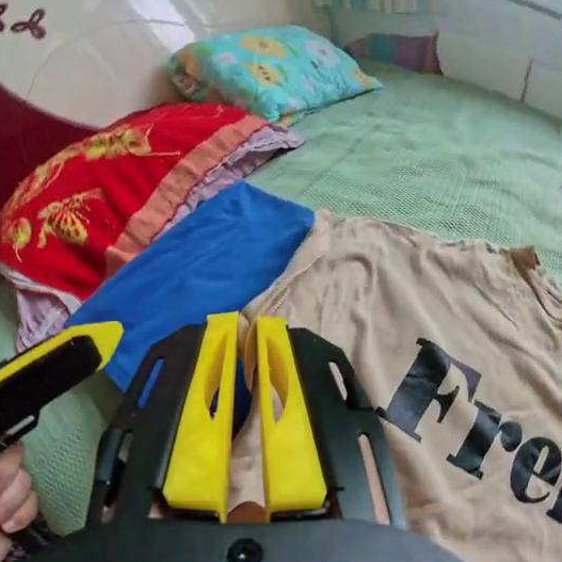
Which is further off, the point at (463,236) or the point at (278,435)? Of the two, the point at (463,236) and the point at (278,435), the farther is the point at (463,236).
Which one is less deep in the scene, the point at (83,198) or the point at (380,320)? Between the point at (83,198) and the point at (380,320), the one more in the foreground is the point at (380,320).
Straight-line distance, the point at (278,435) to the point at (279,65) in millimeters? The distance separating the point at (278,435) and the point at (279,65) is roughly 786 millimetres.
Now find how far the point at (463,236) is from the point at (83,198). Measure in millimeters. A string stretched from the point at (83,198) to the point at (463,236) would measure 536 millimetres.
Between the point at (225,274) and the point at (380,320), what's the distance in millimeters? The distance from the point at (225,274) to the point at (380,320) is 160 millimetres.
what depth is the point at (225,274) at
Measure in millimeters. The distance between the camera and the point at (225,274) comes out to 306 millimetres.
